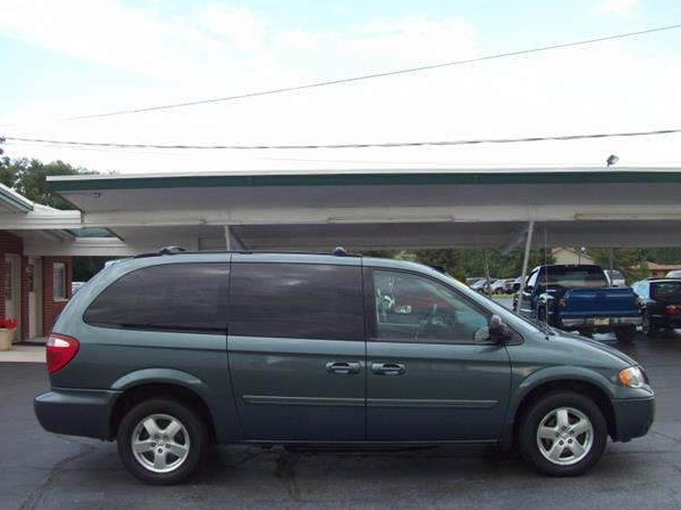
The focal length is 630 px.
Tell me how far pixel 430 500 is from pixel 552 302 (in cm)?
389

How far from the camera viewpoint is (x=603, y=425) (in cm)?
489

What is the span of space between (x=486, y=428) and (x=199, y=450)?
7.31 feet

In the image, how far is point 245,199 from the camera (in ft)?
41.3

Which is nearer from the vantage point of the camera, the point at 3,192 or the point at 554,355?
the point at 554,355

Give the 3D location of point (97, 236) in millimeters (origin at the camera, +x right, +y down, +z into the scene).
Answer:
(-7229, -544, 18687)

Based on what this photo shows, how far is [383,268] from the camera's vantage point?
16.9ft

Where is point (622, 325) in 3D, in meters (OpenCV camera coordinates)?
(3.66, 0.92, 8.19)

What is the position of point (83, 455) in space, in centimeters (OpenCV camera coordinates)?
(-236, 185, 576)

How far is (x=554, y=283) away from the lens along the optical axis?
32.0 feet

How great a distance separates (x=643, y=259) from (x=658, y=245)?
433mm

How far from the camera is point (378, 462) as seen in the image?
5422mm

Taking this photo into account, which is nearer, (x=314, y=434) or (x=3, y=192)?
(x=314, y=434)

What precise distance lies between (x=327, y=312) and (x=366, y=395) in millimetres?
714

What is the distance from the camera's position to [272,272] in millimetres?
5116

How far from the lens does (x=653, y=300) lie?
8.63 m

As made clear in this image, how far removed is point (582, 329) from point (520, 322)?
10.6ft

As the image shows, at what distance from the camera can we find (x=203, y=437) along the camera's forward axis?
4.88 meters

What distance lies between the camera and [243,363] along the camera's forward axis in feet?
15.8

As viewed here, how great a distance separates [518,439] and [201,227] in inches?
411

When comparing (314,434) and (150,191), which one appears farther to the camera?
(150,191)
